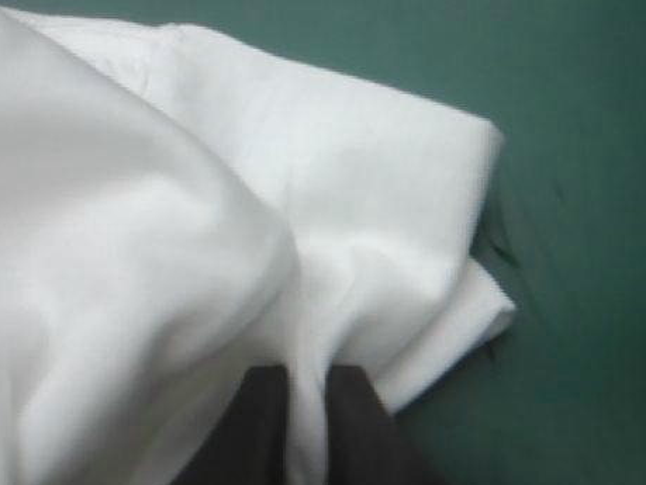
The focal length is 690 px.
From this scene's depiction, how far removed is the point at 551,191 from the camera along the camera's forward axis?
0.138m

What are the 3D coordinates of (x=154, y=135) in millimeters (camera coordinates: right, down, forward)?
(-31, -20, 128)

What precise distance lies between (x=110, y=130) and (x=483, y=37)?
8.2 centimetres

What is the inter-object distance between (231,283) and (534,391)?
0.186ft

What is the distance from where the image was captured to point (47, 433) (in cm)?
11.2

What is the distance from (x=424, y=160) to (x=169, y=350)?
0.056 metres

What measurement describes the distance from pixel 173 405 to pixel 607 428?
0.244 ft

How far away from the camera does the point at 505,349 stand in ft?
0.421

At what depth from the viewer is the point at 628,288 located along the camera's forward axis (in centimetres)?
12.9

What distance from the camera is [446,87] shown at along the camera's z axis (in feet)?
0.490

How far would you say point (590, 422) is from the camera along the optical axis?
122 millimetres

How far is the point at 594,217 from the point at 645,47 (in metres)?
0.041

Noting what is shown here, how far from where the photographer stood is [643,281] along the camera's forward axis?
0.130m

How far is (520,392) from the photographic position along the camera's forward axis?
0.125 metres

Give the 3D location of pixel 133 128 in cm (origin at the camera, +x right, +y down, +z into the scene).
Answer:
(-3.5, -2.1, 12.8)

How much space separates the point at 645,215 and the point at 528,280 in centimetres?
2.5

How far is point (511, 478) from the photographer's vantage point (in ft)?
0.395

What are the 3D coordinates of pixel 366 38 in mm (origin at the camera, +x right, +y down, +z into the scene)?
(10, -46, 157)
